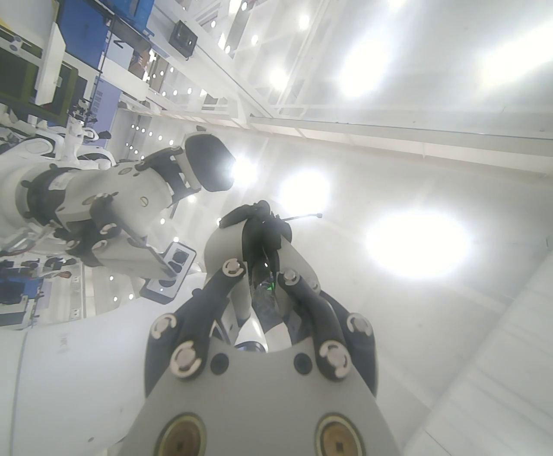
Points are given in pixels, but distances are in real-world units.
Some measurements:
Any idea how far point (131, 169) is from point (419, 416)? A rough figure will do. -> 2.8 metres
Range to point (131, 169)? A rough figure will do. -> 0.2 metres
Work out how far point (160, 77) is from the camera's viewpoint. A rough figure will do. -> 5.8 metres
